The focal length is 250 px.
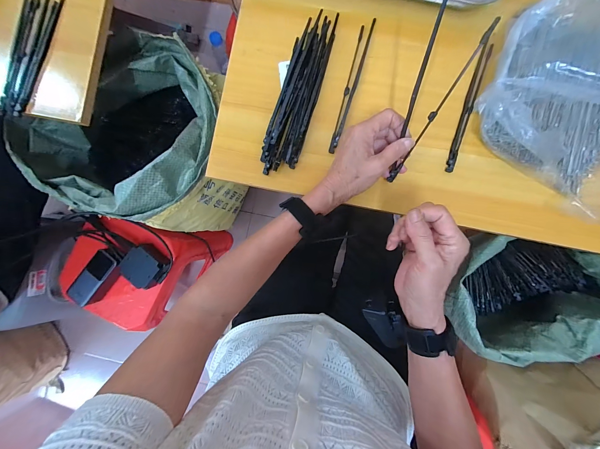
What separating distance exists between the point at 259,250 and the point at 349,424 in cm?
20.1

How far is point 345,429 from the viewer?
249 mm

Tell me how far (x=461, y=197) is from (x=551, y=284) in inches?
15.41

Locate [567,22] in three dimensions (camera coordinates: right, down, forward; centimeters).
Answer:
(30.3, -22.9, 28.8)

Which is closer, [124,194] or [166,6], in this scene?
[124,194]

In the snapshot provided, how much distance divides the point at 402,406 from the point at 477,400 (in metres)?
0.44

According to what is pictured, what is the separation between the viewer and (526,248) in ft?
1.87

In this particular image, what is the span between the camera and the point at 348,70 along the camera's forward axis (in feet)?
1.14

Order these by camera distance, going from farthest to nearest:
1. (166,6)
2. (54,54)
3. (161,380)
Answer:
1. (166,6)
2. (54,54)
3. (161,380)

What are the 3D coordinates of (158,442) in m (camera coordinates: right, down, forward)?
(-0.103, 0.159, 0.185)

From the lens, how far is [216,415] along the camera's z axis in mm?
212

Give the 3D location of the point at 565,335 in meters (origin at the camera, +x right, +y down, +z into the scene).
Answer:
(0.514, 0.215, 0.492)

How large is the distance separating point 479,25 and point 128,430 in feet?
1.87

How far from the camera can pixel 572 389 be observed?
48.0cm

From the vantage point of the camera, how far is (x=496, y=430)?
565mm

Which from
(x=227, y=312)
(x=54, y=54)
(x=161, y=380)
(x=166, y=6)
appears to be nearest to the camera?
(x=161, y=380)

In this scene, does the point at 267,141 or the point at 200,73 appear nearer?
the point at 267,141

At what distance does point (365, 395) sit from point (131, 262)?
525 millimetres

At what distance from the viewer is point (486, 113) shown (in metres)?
0.32

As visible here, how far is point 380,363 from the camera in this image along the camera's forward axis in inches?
15.64

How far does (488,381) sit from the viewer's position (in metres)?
0.61

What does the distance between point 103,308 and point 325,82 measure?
671mm
